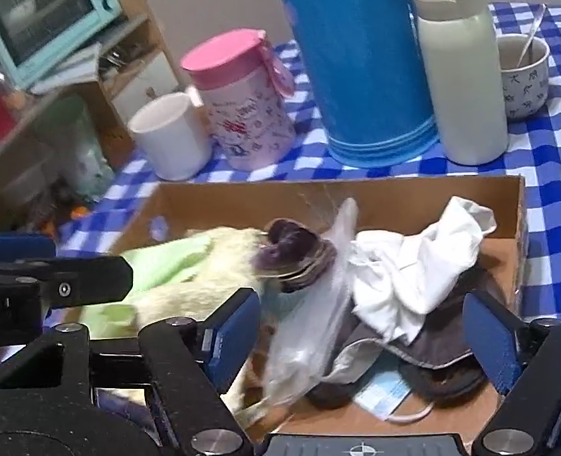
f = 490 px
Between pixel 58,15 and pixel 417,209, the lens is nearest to pixel 417,209.
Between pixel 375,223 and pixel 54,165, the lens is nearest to pixel 375,223.
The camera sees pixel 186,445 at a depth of 2.4 inches.
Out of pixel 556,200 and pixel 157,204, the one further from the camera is pixel 157,204.
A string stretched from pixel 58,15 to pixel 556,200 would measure 48.0 inches.
